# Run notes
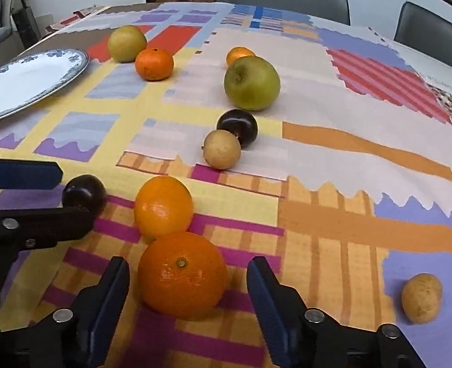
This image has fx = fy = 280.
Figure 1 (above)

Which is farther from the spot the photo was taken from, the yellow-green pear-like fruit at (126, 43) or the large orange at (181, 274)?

The yellow-green pear-like fruit.

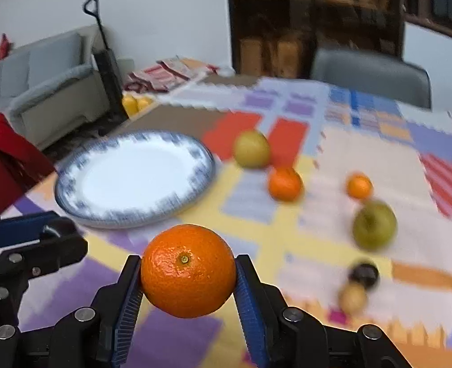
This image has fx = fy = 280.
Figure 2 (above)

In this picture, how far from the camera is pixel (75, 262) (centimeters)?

14.4 centimeters.

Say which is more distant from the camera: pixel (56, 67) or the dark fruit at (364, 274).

Pixel (56, 67).

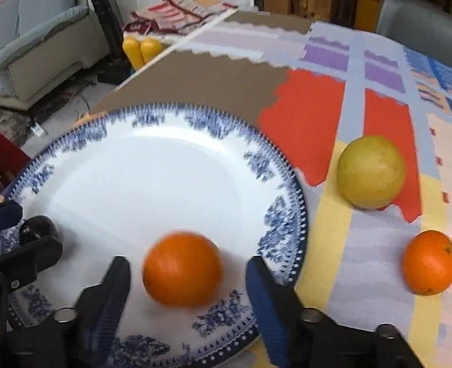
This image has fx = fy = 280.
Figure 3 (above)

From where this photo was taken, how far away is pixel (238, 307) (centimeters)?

12.8 centimeters.

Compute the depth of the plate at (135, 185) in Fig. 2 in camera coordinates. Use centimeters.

34.0 centimeters.

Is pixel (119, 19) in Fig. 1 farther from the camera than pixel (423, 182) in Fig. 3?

Yes.

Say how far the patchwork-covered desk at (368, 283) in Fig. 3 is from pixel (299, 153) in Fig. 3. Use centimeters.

11.3 centimeters.

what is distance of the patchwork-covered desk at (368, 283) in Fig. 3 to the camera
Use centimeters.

14.5 centimeters.

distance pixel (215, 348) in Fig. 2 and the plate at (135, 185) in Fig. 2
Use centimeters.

22.8 centimeters.

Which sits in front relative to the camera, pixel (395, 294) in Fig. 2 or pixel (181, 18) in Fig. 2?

Pixel (395, 294) in Fig. 2.

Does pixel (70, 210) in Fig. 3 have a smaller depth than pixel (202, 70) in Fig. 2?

Yes.

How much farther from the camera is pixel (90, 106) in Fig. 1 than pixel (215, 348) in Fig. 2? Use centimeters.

5.3 centimeters.

